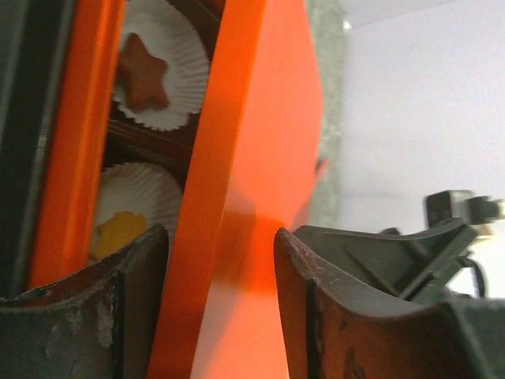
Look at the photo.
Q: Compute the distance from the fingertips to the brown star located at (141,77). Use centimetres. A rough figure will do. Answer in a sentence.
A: From the fingertips, the distance to the brown star located at (141,77) comes to 13 cm.
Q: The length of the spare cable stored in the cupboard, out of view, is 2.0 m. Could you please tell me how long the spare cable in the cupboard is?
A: The spare cable is 2.0 m long.
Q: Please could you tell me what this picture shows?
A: It shows a close-up of black gripper fingers on either side of an orange edge, next to small shaped pieces in white paper cups.
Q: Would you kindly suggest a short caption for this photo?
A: Gripper at an orange box's edge
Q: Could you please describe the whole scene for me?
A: A black gripper is positioned around the edge of an orange box or panel, seen up close. Beside that edge, a brown star-shaped piece and a yellow piece sit in white fluted paper cups. On the right, the background is blurry, with a grey surface, a pale area and some dark equipment.
